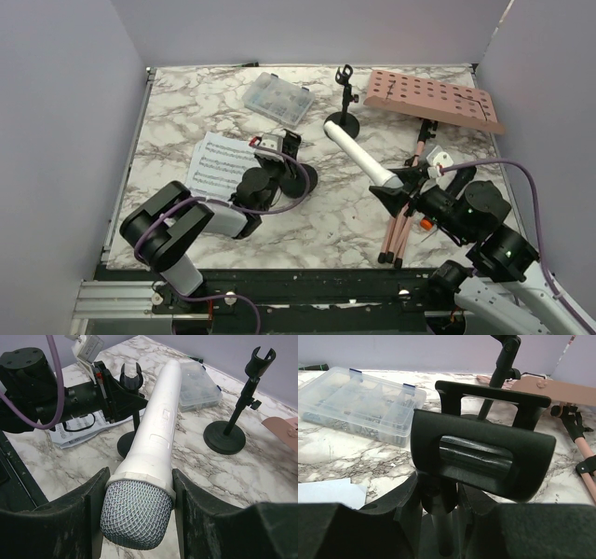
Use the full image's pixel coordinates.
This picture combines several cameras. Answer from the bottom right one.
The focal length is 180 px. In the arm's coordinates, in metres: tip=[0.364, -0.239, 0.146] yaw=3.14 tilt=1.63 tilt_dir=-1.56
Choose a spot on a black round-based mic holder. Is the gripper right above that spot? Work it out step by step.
Black round-based mic holder: at (484, 456)
Going straight down, the gripper lands at: (423, 530)
Error right in the picture ≈ 0.008 m
Error up in the picture ≈ -0.040 m, after correcting for the viewing angle (in raw pixels, the point is above the landing spot)
Picture right, in the arm's axes = (cos(yaw), sin(yaw)) = (cos(3.14), sin(3.14)) = (-1.000, 0.002)
Picture up, in the arm's axes = (-sin(yaw), cos(yaw)) = (-0.002, -1.000)
Move = error right · picture right + error up · picture up = 0.008 · (-1.000, 0.002) + (-0.040) · (-0.002, -1.000) = (-0.008, 0.040) m
Target = tip + move = (0.364, -0.239) + (-0.008, 0.040) = (0.356, -0.199) m
Length of the move = √((-0.008)² + 0.040²) = 0.041 m
Lined up (within 0.02 m)? 0.041 ≥ 0.02, so no
